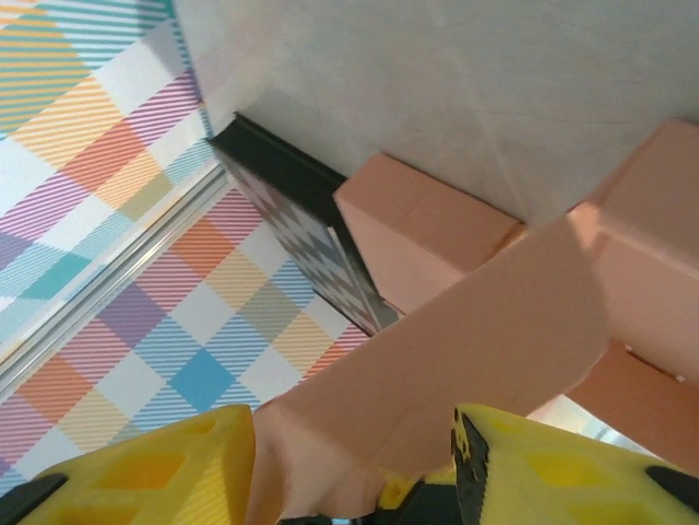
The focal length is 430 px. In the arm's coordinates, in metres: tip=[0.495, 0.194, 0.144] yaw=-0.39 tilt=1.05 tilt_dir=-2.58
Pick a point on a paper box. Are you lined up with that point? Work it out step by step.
Paper box: at (423, 234)
Where the gripper would land if lowered vertically: (664, 82)
Gap right in the image: about -0.037 m
Gap up in the image: about -0.115 m
Image right, in the arm's axes = (cos(yaw), sin(yaw)) = (cos(-0.39), sin(-0.39)) = (0.925, -0.380)
Image up, in the arm's axes = (-sin(yaw), cos(yaw)) = (0.380, 0.925)
Move = gap right * image right + gap up * image up = -0.037 * (0.925, -0.380) + (-0.115) * (0.380, 0.925) = (-0.078, -0.092) m
New position = tip + move = (0.495, 0.194) + (-0.078, -0.092) = (0.417, 0.102) m
Distance to move = sqrt((-0.078)^2 + (-0.092)^2) = 0.121 m
Lined up (within 0.02 m)? 0.121 >= 0.02, so no
